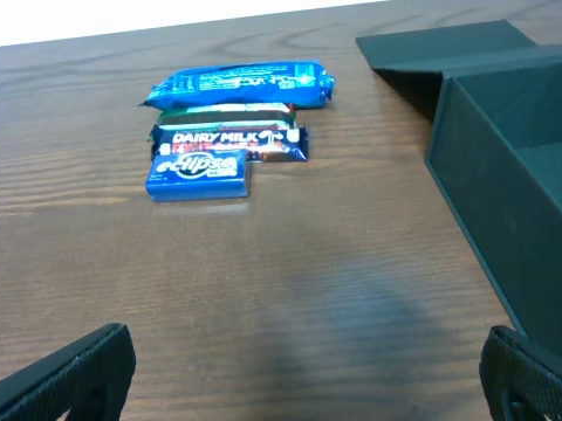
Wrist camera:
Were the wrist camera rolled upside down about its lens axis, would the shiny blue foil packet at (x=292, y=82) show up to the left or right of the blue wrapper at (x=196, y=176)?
Left.

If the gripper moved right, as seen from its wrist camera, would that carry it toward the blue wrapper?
No.

